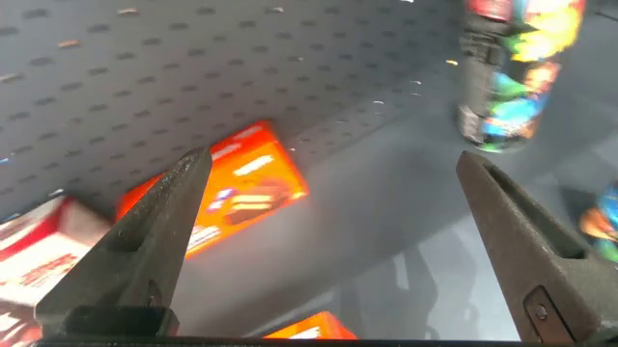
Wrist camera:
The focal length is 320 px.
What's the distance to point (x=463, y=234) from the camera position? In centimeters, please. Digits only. 30
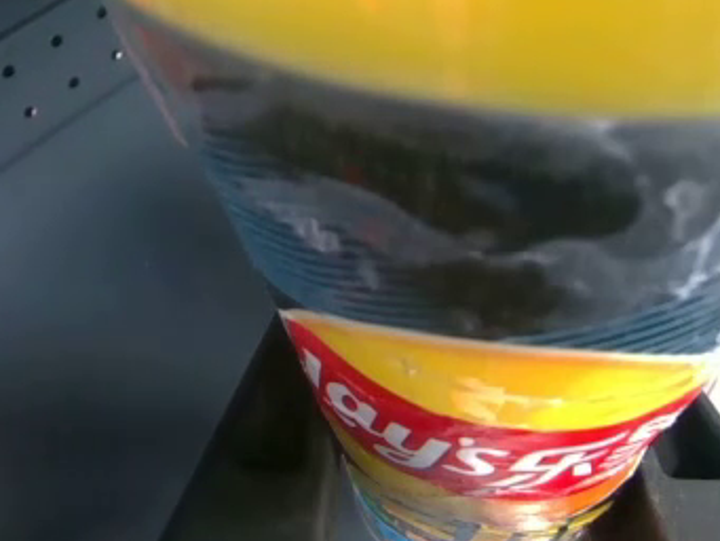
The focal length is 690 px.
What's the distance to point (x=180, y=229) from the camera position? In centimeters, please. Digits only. 31
